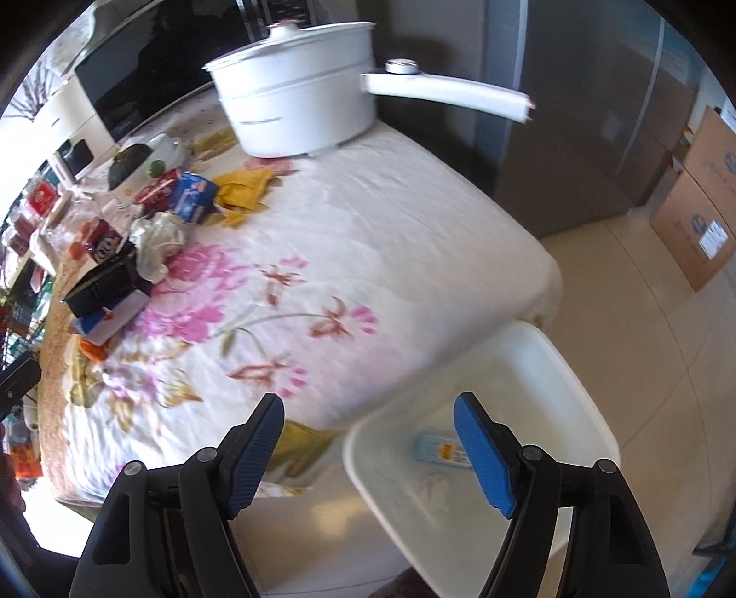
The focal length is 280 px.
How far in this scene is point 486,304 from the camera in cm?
21.0

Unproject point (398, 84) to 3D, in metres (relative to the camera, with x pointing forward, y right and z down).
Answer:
(0.246, 0.034, -0.283)

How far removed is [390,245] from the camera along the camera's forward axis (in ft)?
0.805

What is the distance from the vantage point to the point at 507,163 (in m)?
0.337

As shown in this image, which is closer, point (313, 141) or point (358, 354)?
point (358, 354)

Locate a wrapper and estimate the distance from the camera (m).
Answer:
(439, 451), 0.384 m

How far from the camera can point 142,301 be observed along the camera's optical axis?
0.821 ft

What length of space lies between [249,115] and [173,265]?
0.684ft

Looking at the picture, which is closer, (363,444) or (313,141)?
(363,444)

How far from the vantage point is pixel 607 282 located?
0.529m

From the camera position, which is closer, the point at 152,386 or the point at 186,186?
the point at 152,386

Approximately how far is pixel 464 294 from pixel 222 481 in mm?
204

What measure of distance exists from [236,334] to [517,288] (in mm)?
240

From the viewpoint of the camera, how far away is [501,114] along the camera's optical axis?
0.235m

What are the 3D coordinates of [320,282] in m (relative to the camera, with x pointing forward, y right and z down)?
(0.235, -0.041, -0.035)

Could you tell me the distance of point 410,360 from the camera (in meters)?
0.197

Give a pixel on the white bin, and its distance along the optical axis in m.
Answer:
[566, 368], 0.225 m

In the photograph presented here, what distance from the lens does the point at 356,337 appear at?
0.686 ft

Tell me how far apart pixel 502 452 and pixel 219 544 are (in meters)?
0.081
